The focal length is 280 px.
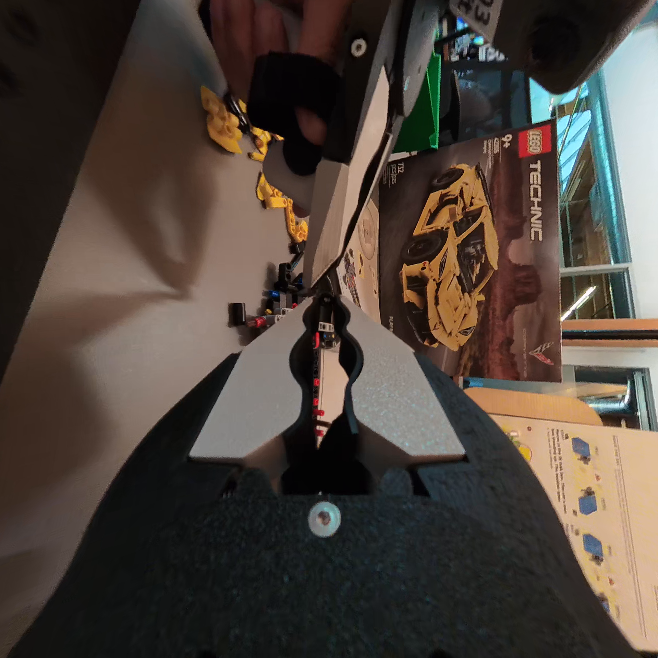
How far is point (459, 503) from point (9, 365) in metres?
0.152

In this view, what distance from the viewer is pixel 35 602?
0.106m

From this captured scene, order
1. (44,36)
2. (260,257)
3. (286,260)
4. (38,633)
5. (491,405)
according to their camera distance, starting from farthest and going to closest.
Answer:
(491,405), (286,260), (260,257), (44,36), (38,633)

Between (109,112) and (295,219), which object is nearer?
(109,112)

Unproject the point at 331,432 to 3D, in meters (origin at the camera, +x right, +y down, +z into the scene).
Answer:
(0.003, 0.099, 0.263)

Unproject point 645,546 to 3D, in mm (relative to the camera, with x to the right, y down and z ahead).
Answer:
(455, 312, 396)

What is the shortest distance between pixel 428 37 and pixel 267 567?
22.2 centimetres

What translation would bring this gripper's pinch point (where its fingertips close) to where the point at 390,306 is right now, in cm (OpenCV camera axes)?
(11.2, -2.5, 34.3)

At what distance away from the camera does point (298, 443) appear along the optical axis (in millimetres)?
72

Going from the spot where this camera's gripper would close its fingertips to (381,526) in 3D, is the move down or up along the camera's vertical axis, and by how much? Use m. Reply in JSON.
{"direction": "down", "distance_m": 0.050}

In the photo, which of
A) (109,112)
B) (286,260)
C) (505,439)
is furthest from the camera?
(286,260)

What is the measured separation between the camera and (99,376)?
0.410 feet

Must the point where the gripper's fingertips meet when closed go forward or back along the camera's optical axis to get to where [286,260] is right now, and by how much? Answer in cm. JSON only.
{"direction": "forward", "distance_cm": 10.1}

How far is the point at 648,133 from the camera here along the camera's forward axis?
10.529ft

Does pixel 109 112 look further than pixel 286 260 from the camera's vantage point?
No

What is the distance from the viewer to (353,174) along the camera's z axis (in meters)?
0.130

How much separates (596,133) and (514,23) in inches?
230.14

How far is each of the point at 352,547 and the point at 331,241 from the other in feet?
0.422

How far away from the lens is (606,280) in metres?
3.665

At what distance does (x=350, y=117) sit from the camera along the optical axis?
114 millimetres

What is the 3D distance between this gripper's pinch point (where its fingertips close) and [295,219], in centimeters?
14.9

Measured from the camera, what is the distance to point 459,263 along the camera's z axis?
1.467 ft

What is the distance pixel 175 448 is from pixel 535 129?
582mm

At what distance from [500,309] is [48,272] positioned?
0.487m

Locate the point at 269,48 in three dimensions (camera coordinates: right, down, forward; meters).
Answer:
(-0.029, -0.137, 0.135)

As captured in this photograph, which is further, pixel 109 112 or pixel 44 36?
pixel 109 112

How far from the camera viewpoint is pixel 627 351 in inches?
119.02
